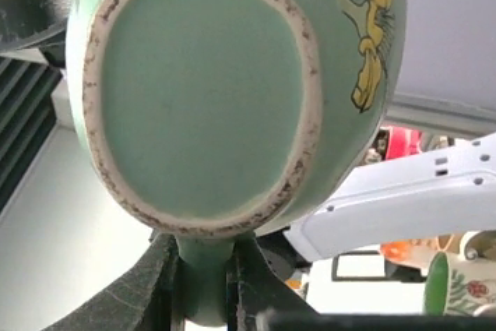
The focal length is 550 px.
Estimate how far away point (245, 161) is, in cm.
9.8
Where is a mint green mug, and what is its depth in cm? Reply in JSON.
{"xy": [238, 24], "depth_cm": 9.1}
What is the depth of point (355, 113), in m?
0.103
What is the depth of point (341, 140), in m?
0.103
